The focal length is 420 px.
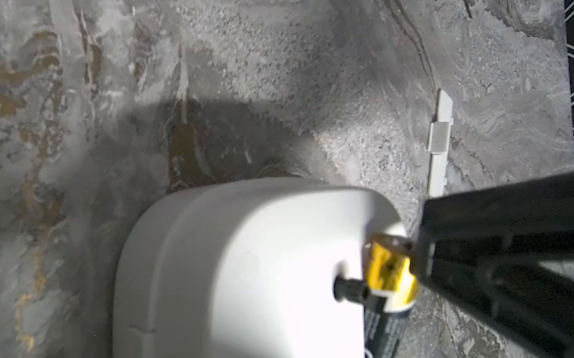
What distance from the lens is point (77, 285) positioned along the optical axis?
3.57 inches

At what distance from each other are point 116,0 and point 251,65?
5.1 centimetres

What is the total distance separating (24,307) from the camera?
0.264ft

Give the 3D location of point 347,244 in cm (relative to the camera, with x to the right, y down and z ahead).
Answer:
(1.3, 1.5, 11.3)

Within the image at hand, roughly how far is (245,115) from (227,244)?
2.52 inches

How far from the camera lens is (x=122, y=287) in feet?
0.314

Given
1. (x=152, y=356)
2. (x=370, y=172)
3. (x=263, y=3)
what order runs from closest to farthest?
(x=152, y=356), (x=263, y=3), (x=370, y=172)

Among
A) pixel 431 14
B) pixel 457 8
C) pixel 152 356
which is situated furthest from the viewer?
pixel 457 8

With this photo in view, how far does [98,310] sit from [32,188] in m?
0.033

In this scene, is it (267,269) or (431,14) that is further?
(431,14)

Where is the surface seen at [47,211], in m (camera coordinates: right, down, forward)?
(-0.055, 0.007, 0.086)

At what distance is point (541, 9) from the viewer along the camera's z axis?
40.3cm

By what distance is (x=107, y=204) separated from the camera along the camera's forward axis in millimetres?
98

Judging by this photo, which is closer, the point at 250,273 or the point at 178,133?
the point at 250,273

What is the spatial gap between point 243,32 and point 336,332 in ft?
0.292

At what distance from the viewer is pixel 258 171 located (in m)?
0.143

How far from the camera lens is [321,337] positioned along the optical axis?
10.3 cm

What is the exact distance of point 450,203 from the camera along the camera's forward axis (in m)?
0.119

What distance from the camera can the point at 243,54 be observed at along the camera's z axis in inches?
5.48

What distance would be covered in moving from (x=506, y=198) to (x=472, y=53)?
7.99 inches

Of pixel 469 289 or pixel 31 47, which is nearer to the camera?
pixel 31 47

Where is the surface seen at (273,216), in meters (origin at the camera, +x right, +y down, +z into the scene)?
(-0.004, 0.007, 0.093)
